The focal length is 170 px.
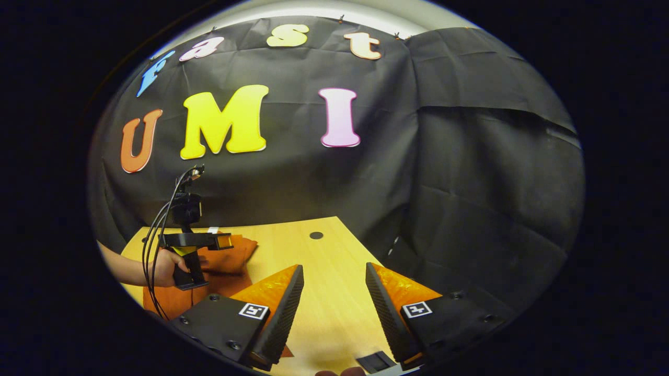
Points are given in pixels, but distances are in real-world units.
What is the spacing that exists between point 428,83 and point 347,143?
0.552m

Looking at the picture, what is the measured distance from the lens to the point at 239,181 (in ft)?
1.843

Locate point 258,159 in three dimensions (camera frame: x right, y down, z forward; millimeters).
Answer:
(-285, -139, 562)

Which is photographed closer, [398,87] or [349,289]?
[349,289]

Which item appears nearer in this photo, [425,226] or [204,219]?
[204,219]

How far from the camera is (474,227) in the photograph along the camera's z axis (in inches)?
20.34

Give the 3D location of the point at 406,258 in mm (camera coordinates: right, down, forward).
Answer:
(417, 441, 842)

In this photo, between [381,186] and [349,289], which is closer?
[349,289]

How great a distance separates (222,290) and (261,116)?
64.7cm

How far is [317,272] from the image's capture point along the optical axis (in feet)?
1.367

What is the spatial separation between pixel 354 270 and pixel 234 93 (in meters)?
0.799

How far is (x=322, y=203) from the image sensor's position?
2.413 ft

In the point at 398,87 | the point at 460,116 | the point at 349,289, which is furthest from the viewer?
the point at 398,87

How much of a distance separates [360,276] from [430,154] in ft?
2.119

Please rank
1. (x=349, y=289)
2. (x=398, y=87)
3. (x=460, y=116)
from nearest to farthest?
1. (x=349, y=289)
2. (x=460, y=116)
3. (x=398, y=87)

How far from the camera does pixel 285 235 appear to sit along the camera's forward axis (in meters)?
0.612

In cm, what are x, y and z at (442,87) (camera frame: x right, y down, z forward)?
(48.5, -53.7, 49.5)

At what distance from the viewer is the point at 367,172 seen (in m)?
0.752

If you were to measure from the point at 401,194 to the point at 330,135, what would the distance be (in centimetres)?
48.3

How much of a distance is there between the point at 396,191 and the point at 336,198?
12.06 inches

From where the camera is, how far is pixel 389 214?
84.4cm

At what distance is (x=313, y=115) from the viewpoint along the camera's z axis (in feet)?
1.924

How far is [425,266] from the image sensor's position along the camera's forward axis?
2.401 feet
